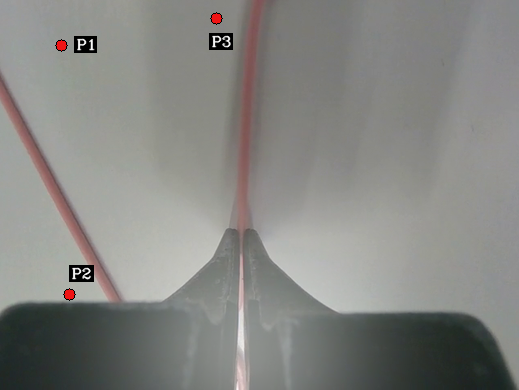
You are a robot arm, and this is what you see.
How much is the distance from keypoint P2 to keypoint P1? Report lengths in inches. 4.6
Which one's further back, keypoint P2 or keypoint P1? keypoint P2
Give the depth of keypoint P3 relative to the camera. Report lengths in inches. 5.1
